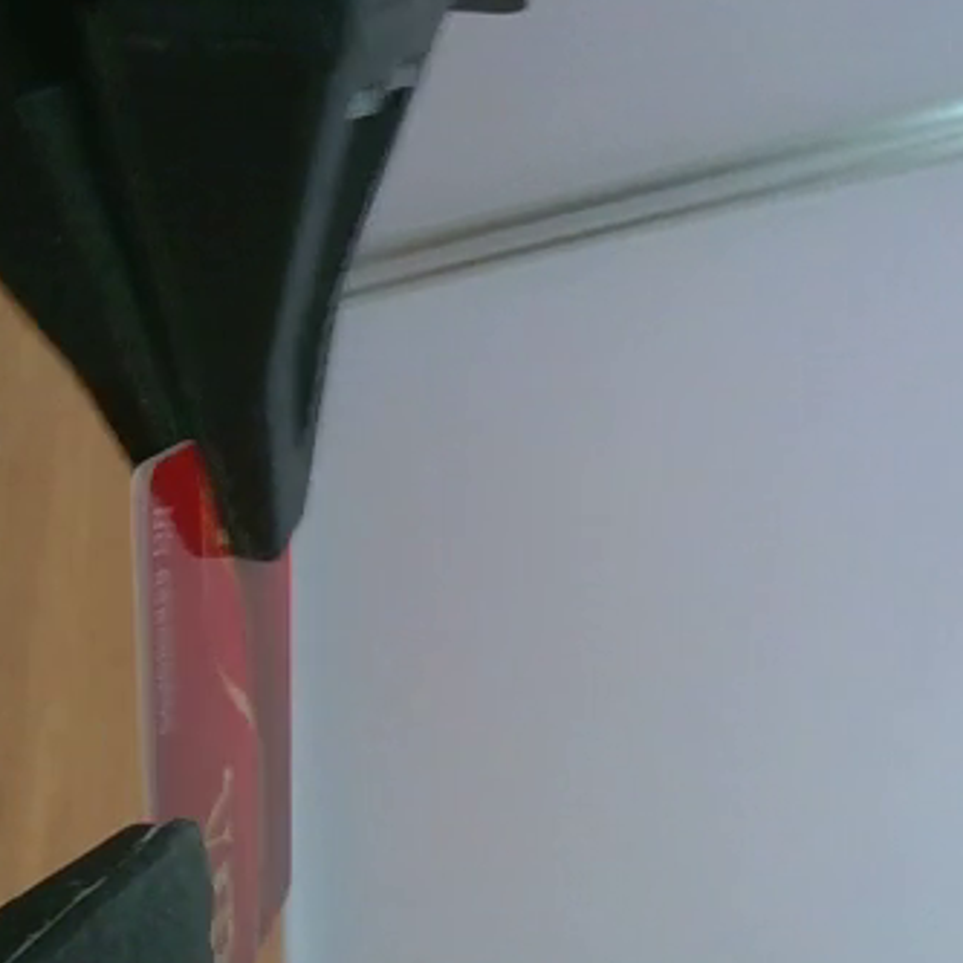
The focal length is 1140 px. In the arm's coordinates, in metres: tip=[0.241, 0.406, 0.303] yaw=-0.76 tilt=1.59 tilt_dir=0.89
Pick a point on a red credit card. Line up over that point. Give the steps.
Red credit card: at (215, 608)
Spot straight below the gripper: left of the picture
Offset right in the picture ≈ -0.012 m (measured parallel to the ground, though from here the point appears right of the landing spot)
Offset up in the picture ≈ 0.051 m
Picture right, in the arm's axes = (cos(yaw), sin(yaw)) = (cos(-0.76), sin(-0.76)) = (0.725, -0.689)
Picture up, in the arm's axes = (-sin(yaw), cos(yaw)) = (0.689, 0.725)
Move = offset right · picture right + offset up · picture up = -0.012 · (0.725, -0.689) + 0.051 · (0.689, 0.725) = (0.026, 0.045) m
Goal = tip + move = (0.241, 0.406) + (0.026, 0.045) = (0.267, 0.451) m
Distance to move = √(0.026² + 0.045²) = 0.052 m
Lined up before moving (within 0.02 m)? 0.052 ≥ 0.02, so no
